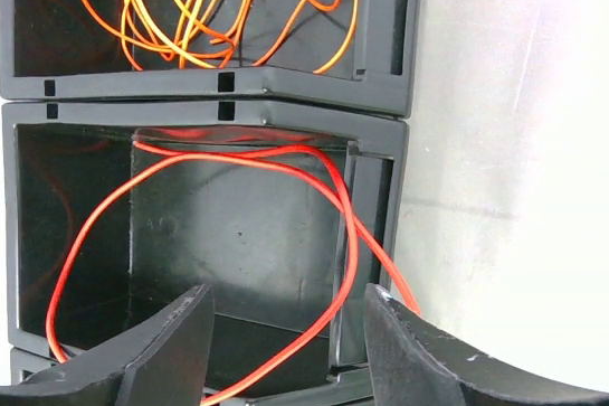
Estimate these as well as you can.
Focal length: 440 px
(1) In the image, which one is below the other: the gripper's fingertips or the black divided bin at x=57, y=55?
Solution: the gripper's fingertips
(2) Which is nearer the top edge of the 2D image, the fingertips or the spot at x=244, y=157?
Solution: the spot at x=244, y=157
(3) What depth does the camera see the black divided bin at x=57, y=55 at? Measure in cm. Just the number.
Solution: 21.5
